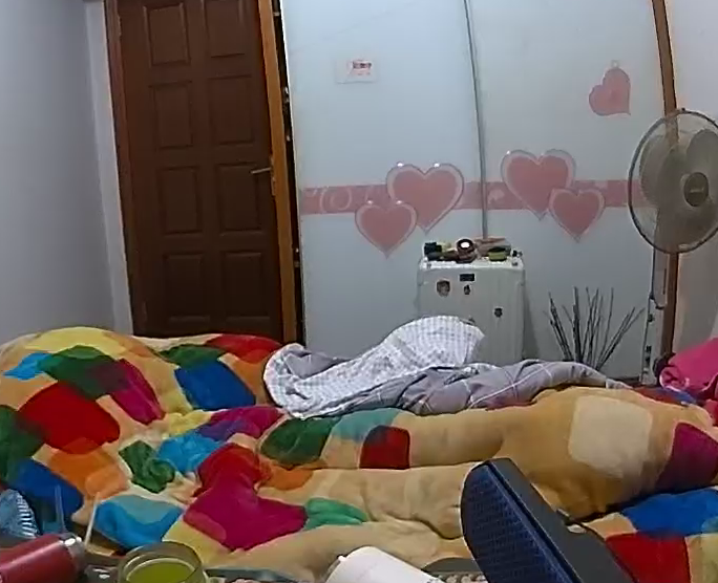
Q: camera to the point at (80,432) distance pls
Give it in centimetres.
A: 98.3
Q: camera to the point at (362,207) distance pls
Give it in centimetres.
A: 244.4
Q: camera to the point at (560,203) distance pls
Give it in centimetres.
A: 237.5
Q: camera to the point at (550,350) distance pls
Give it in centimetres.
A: 242.0
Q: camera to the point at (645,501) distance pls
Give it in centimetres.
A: 83.8
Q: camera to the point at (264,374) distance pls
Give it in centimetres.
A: 136.5
